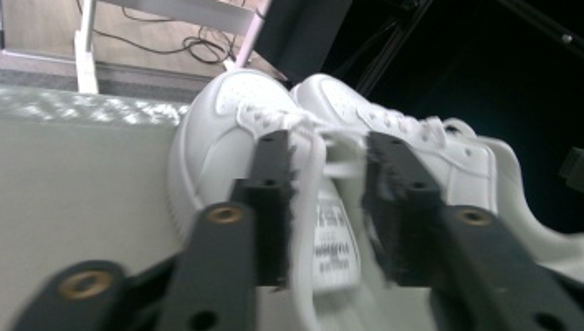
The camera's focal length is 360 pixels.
How far away from the viewer does the point at (32, 215) sit, in centimetres? Roughly is fine. -> 19cm
How far are the point at (417, 100) and the point at (70, 75) from each other, in centimetres? Roughly is fine. -> 142cm
Is the separation between the point at (70, 75) and the camera under 200cm? -> yes
What's the z-distance of the point at (136, 224) from the camera, in centimetres? Roughly is fine. -> 21cm
Find the distance between the point at (267, 225) and the point at (136, 224). In centimetres, please. Roughly is fine. -> 15cm
distance camera the point at (417, 100)
In centimetres, please. Roughly is fine. -> 149cm
Give me the range from the camera to the point at (540, 158). In centimetres, please. Roughly is fine. -> 112cm
Work out how far the point at (32, 215) is from the point at (558, 124). In centimetres, please. Roughly is fine. -> 131cm
